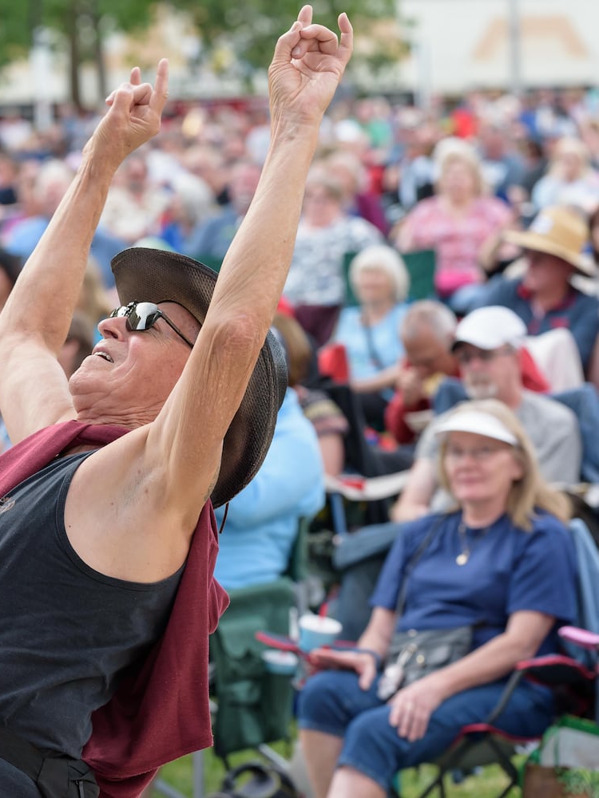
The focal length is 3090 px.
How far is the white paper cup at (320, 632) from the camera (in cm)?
964.8
